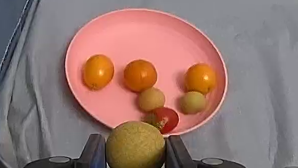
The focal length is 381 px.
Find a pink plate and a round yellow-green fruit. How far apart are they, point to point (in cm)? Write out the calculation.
Pink plate: at (143, 30), depth ≈ 52.2 cm
Round yellow-green fruit: at (136, 151), depth ≈ 13.1 cm
Difference across the image ≈ 6.6 cm
Depth difference = 52.2 - 13.1 = 39.1 cm
Distance = √(difference across the image² + depth difference²) = √(6.6² + 39.1²) = 39.7 cm
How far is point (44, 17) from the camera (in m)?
0.50
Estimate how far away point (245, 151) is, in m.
0.42
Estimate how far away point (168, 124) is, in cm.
41.5
